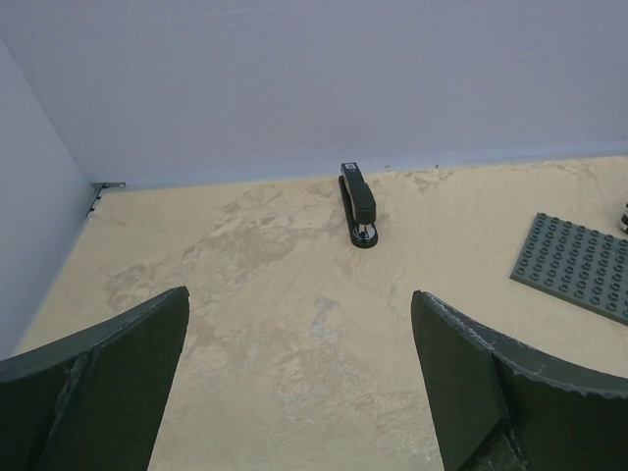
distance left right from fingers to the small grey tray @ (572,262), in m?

Right: 0.313 m

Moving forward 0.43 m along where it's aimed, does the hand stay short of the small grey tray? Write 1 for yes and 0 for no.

0

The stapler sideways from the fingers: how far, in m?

Right: 0.059 m

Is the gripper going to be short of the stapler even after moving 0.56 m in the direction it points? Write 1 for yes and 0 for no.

0

